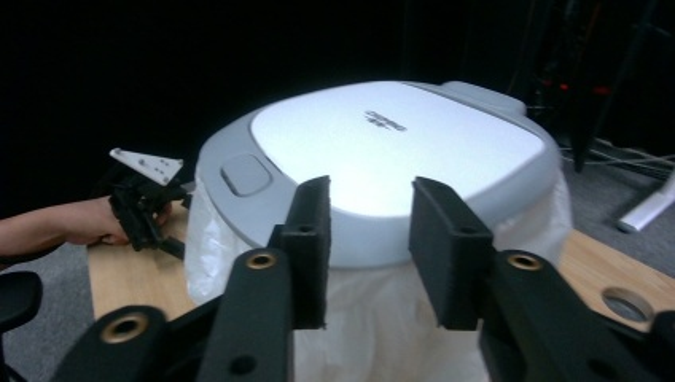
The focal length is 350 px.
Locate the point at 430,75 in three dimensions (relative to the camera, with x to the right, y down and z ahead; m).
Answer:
(0.448, -0.550, 1.651)

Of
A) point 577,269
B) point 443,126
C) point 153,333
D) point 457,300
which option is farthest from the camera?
point 577,269

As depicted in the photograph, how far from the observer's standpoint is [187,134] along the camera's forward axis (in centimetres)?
130.8

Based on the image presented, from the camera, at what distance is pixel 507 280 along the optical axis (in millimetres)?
66

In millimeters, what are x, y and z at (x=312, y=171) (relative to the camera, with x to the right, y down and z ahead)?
(-13, -10, 184)

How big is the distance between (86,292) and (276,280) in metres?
1.57

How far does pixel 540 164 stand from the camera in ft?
0.61

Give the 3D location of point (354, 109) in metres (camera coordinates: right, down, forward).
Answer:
(0.012, -0.059, 0.248)

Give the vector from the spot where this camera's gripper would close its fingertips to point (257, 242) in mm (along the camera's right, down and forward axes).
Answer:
(-44, 17, 42)

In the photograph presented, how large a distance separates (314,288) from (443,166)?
0.12 m

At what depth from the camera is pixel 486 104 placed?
25.1 centimetres

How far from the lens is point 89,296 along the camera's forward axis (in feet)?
4.14

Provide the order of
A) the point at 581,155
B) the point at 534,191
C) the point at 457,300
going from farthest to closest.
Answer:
the point at 581,155, the point at 534,191, the point at 457,300

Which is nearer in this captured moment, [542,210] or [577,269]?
[542,210]

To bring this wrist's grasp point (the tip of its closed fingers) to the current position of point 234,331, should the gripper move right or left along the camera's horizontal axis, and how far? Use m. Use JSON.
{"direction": "left", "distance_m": 0.025}

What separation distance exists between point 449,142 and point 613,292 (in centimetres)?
37.2

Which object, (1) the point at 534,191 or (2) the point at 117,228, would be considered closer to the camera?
(1) the point at 534,191

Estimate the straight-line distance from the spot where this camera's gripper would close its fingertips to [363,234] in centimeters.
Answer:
3.8

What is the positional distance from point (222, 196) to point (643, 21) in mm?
1584

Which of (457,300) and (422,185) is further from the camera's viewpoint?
(422,185)

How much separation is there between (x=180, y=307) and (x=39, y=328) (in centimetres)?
115.2

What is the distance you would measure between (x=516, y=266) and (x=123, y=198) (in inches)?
19.24

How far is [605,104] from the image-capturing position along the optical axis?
141.7 centimetres

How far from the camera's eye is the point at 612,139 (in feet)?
6.38

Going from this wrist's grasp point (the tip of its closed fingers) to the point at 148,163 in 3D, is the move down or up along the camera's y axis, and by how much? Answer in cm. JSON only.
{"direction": "up", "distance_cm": 4.2}

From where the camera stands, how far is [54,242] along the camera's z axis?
1.543ft

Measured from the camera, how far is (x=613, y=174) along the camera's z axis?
1753mm
